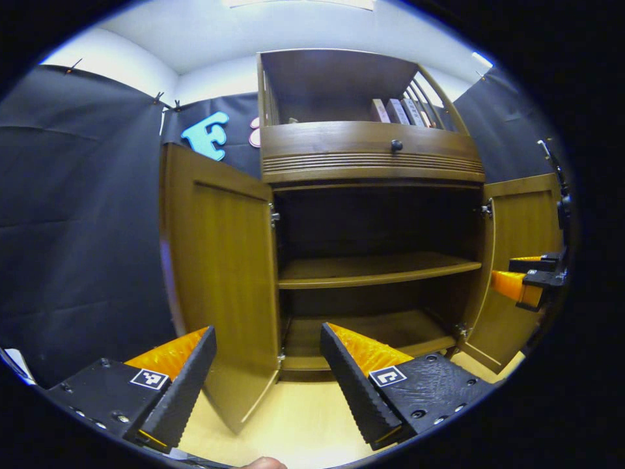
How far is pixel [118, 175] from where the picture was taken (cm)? 48.5 cm
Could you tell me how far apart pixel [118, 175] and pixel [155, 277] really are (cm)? 49.2 cm
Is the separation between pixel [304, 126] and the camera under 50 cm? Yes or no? Yes
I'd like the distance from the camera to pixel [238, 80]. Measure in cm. 85.8 cm
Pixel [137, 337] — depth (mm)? 493 mm
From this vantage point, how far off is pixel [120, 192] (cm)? 49.9 cm
